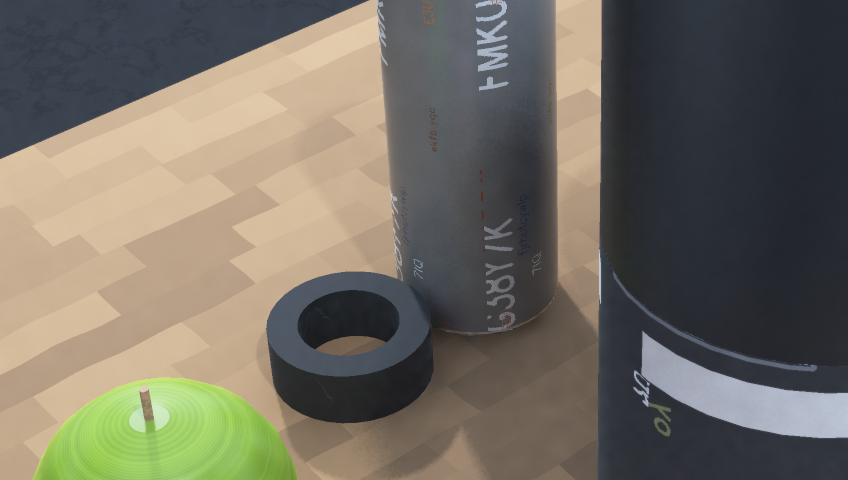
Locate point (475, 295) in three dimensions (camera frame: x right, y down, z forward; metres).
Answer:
(0.016, 0.017, 0.593)

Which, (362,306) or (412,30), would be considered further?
(362,306)

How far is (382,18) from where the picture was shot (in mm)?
552

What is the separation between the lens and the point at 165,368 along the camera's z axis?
60.3 cm

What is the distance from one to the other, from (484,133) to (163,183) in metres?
0.172

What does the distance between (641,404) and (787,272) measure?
0.056m

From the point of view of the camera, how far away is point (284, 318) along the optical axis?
0.590m

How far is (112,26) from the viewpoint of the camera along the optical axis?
2.113m

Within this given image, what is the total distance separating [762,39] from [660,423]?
9.8 cm

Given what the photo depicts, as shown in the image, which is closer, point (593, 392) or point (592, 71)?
point (593, 392)

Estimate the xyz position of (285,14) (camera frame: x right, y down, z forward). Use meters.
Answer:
(-0.155, -0.253, 2.115)

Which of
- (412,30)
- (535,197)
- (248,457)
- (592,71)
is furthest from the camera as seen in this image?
(592,71)

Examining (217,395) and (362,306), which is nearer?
(217,395)

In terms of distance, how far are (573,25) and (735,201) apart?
0.429 metres

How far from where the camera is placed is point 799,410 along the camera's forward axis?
0.363m

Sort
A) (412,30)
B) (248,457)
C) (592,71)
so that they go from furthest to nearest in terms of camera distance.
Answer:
(592,71), (412,30), (248,457)

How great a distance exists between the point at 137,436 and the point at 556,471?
0.450ft

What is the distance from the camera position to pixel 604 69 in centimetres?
36.2

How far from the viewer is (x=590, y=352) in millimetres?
599

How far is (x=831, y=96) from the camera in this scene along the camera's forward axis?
1.049ft

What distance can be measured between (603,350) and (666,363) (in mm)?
30

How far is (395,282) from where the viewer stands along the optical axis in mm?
602

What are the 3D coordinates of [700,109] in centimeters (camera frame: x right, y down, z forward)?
(4.9, -2.3, 33.4)
